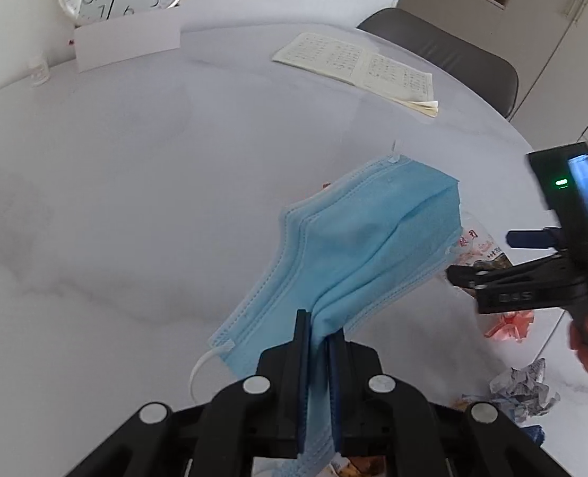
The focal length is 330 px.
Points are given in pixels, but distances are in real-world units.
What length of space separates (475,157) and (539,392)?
0.389m

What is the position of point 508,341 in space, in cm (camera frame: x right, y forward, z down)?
(22.5, 27.9, 10.8)

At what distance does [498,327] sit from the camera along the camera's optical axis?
0.272 metres

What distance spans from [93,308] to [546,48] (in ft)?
6.981

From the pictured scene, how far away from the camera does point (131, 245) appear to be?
0.270 meters

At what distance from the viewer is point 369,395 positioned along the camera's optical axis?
0.231 ft

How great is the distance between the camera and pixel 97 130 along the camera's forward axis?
347 millimetres

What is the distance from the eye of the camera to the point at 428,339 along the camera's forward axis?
268mm

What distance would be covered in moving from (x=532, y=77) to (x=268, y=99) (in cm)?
180.9

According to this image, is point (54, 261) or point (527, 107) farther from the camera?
point (527, 107)

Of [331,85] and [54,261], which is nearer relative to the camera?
[54,261]

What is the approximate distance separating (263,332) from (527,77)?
81.49 inches

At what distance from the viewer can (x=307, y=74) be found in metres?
0.503

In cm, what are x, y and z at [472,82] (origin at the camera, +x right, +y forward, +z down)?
(46.7, 70.5, -42.0)

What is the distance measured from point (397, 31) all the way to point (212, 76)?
0.596 meters

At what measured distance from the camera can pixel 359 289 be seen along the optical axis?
4.79 inches

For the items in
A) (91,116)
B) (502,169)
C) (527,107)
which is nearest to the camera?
(91,116)

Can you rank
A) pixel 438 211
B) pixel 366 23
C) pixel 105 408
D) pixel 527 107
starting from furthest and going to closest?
pixel 527 107 > pixel 366 23 > pixel 105 408 > pixel 438 211

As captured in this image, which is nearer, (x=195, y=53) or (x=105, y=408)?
(x=105, y=408)

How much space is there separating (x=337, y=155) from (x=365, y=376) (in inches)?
13.38

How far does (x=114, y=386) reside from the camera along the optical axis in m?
0.200

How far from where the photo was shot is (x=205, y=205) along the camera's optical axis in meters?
0.309

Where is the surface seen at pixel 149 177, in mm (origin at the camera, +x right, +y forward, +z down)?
(-153, 318, -65)
